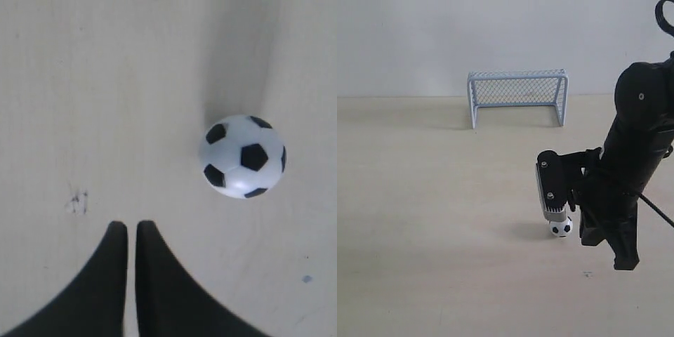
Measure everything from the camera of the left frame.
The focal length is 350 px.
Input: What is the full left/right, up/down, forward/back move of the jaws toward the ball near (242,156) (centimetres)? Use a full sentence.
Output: In the end effector's own frame, reaching the ball near (242,156) takes a move of 4.2 cm to the right, 2.4 cm up and 2.3 cm forward.
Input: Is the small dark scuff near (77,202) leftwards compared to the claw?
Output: Yes
